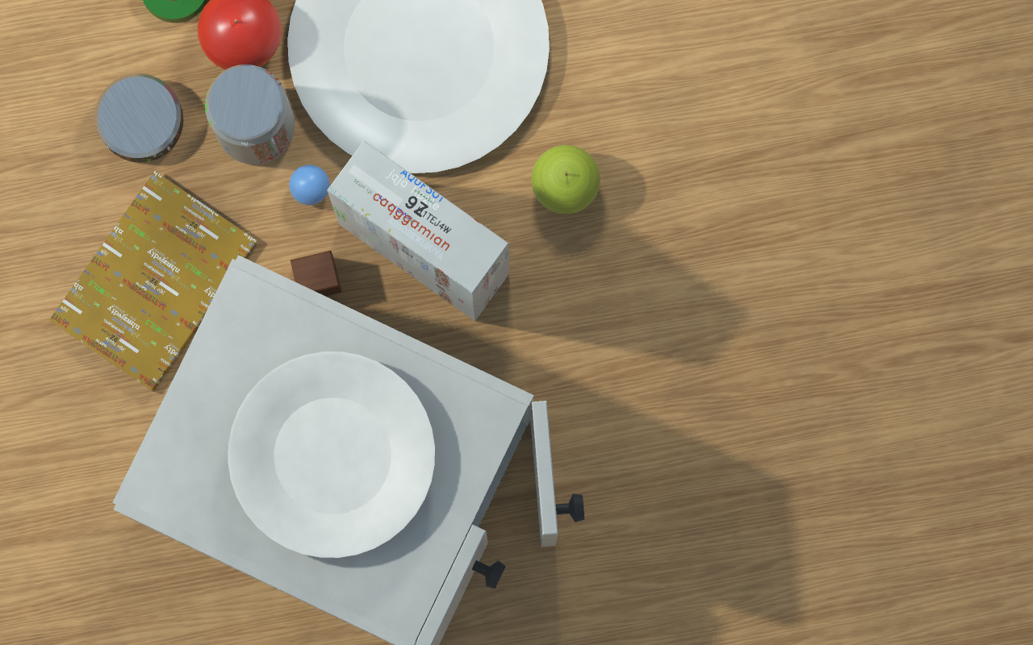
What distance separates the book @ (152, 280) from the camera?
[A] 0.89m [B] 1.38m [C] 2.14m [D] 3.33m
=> D
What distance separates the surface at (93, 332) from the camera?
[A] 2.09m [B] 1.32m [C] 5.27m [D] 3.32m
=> D
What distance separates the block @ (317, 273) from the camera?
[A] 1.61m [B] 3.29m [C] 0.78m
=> B
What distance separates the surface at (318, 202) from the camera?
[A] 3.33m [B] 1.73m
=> A
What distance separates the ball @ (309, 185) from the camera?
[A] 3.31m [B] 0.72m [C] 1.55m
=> A
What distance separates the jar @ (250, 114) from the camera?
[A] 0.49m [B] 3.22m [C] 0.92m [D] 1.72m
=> B
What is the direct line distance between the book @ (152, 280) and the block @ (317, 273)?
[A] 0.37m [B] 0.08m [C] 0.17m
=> C
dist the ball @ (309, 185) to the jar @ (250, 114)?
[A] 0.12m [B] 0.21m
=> A
